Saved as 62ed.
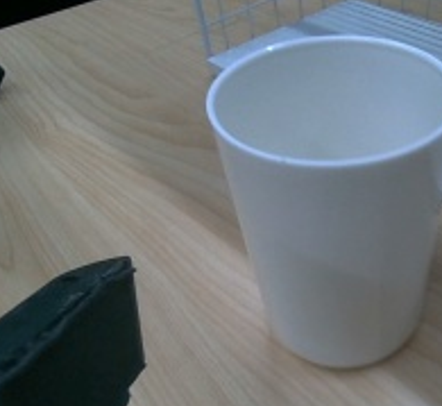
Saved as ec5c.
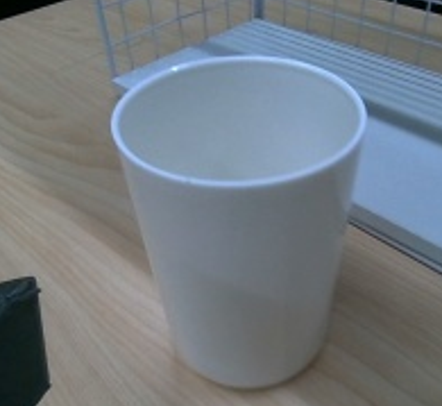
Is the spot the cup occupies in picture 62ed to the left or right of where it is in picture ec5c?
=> right
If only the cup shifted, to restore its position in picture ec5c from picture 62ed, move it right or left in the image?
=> left
